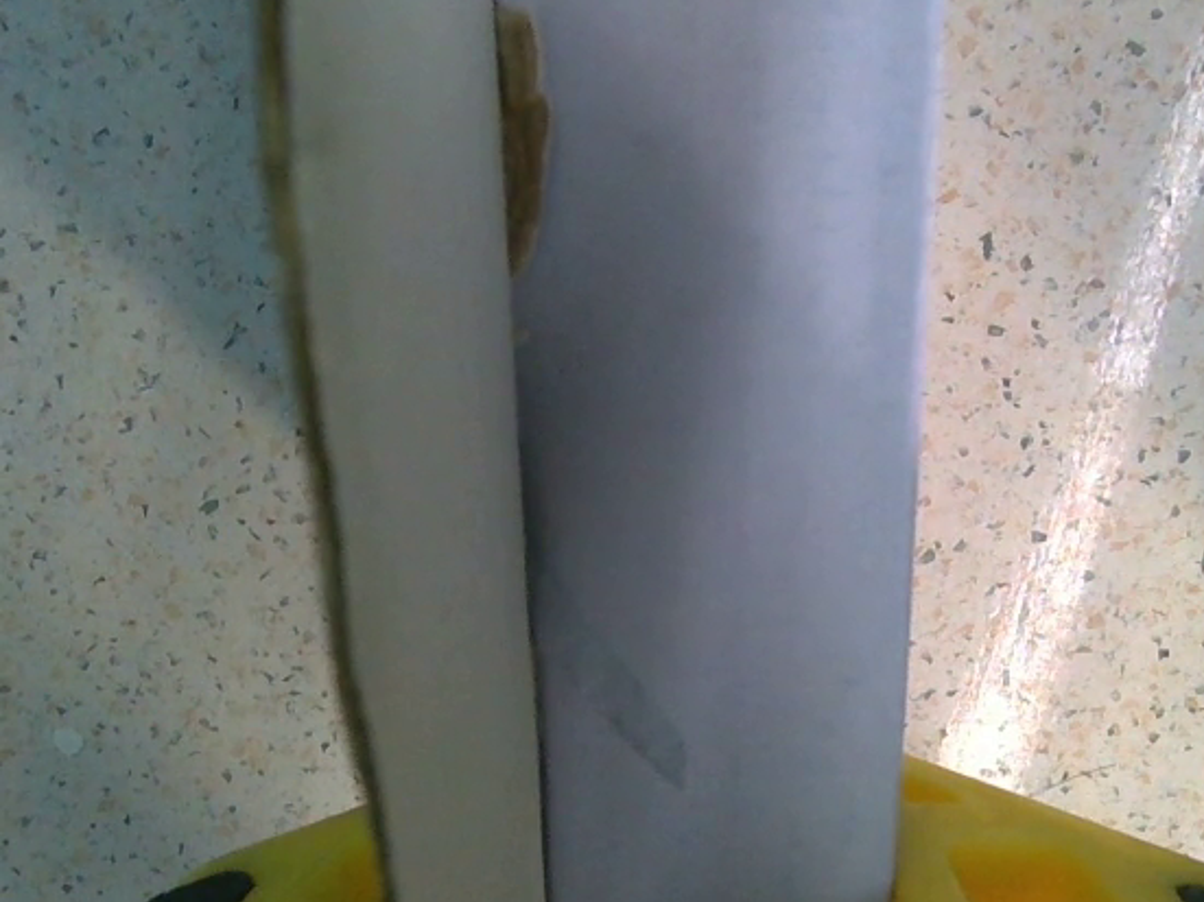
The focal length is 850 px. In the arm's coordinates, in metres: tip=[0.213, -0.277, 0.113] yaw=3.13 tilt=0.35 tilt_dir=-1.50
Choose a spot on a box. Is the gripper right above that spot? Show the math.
Box: at (722, 505)
Going straight down, the gripper lands at: (710, 793)
Offset right in the image: about 0.002 m
Offset up in the image: about 0.037 m
Image right, in the arm's axes = (cos(yaw), sin(yaw)) = (cos(3.13), sin(3.13)) = (-1.000, 0.012)
Image up, in the arm's axes = (-sin(yaw), cos(yaw)) = (-0.012, -1.000)
Move = offset right * image right + offset up * image up = 0.002 * (-1.000, 0.012) + 0.037 * (-0.012, -1.000) = (-0.002, -0.037) m
New position = tip + move = (0.213, -0.277) + (-0.002, -0.037) = (0.211, -0.314) m
Distance to move = sqrt((-0.002)^2 + (-0.037)^2) = 0.037 m
Lined up (within 0.02 m)? 0.037 >= 0.02, so no
